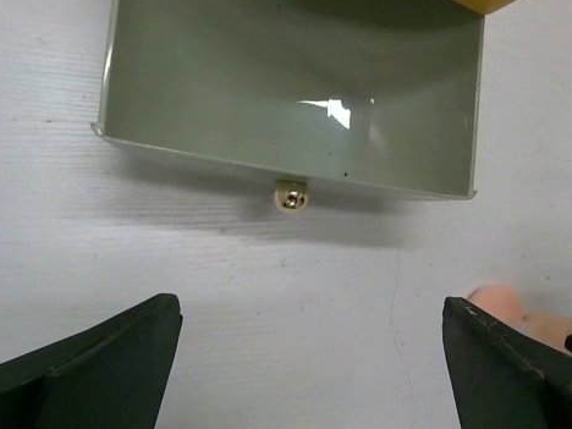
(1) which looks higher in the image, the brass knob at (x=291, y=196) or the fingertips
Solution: the brass knob at (x=291, y=196)
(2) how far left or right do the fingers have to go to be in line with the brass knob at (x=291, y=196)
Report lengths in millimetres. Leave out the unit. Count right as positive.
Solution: -16
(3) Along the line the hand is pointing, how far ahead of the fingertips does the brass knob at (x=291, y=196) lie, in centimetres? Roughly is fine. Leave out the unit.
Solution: 12
